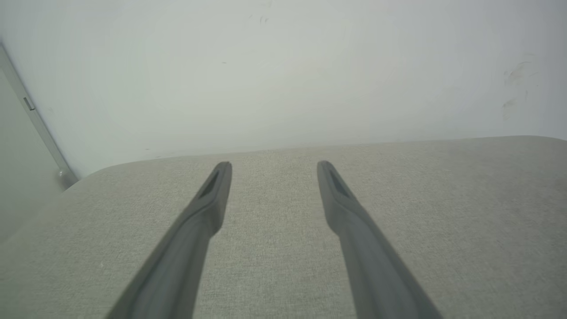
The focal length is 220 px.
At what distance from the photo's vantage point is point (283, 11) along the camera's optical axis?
507 mm

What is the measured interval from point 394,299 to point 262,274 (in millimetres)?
188

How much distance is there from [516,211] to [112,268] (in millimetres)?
487

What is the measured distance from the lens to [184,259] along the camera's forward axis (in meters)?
0.064

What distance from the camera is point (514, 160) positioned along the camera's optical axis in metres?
0.371

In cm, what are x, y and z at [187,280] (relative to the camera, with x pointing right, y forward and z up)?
(-2.8, 6.3, -3.8)

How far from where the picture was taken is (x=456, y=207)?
0.899ft

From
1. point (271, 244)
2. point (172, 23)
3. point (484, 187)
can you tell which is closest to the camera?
point (271, 244)

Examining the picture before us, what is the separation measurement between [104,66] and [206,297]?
2.082ft

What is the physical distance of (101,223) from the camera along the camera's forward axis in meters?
0.287

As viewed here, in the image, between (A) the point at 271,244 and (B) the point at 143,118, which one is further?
(B) the point at 143,118

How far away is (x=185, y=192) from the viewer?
0.334 m

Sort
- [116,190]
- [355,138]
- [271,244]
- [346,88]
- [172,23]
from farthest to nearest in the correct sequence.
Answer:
[355,138] → [346,88] → [172,23] → [116,190] → [271,244]

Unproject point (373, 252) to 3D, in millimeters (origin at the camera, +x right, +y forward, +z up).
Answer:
(26, 62, -29)

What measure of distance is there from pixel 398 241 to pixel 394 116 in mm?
506

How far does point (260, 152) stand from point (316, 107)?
0.824ft

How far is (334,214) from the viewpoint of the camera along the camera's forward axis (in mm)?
81

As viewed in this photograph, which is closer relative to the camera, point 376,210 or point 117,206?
point 376,210

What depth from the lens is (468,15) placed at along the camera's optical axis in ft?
1.735

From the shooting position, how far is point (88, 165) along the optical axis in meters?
0.691

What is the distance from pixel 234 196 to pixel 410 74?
1.891 feet

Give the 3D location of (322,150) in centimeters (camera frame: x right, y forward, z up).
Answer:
(8.0, 44.6, 0.3)

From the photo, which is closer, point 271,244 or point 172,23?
point 271,244
